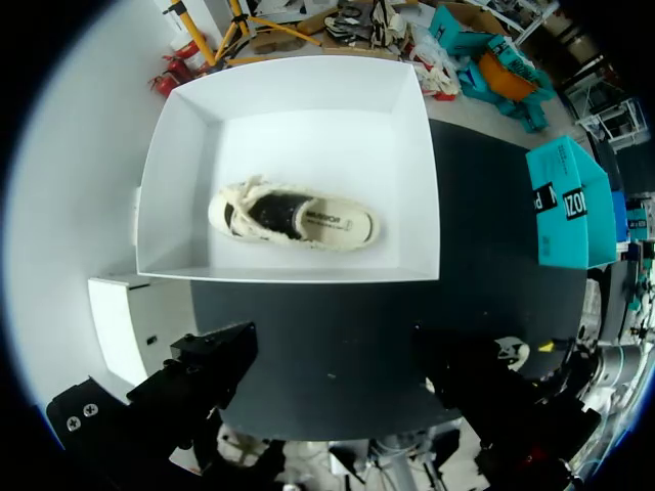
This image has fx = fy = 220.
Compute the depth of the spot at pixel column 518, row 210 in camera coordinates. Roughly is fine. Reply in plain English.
By my estimate, the spot at pixel column 518, row 210 is 354 mm from the camera.
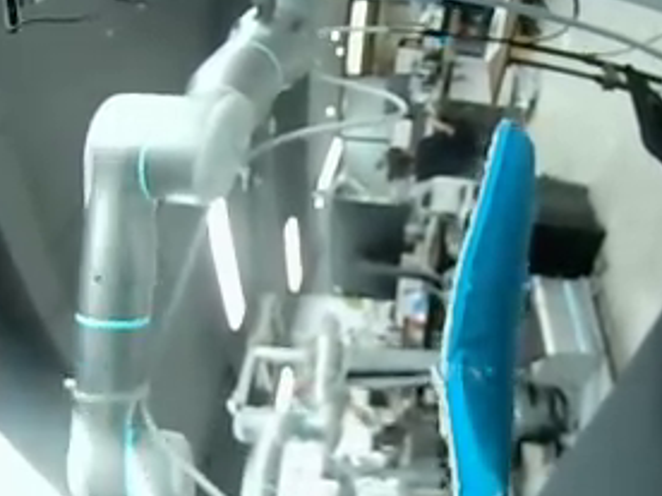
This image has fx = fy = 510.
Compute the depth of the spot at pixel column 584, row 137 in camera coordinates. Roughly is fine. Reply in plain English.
By my estimate, the spot at pixel column 584, row 137 is 2450 mm from the camera.
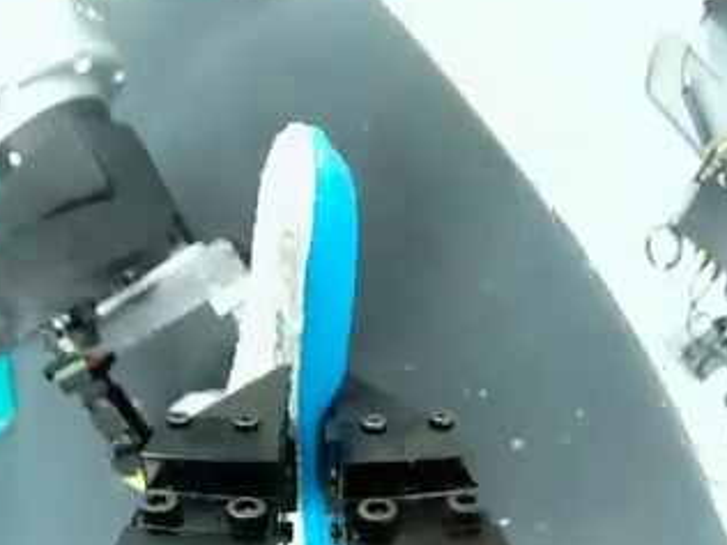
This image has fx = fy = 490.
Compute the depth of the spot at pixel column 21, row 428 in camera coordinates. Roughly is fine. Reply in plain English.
By my estimate, the spot at pixel column 21, row 428 is 291 mm from the camera.
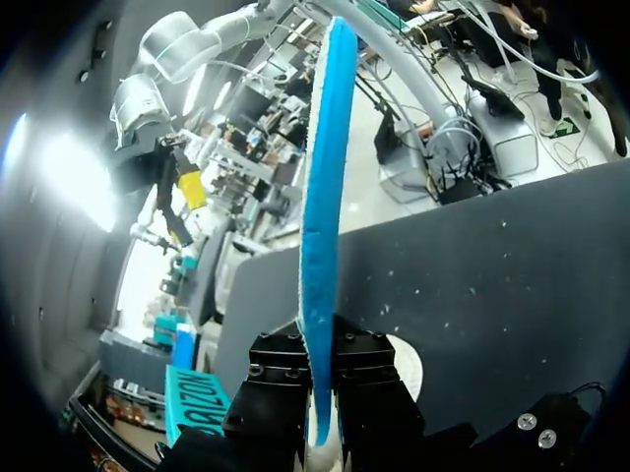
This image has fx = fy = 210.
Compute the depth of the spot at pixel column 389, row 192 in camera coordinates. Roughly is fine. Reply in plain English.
By my estimate, the spot at pixel column 389, row 192 is 980 mm from the camera.
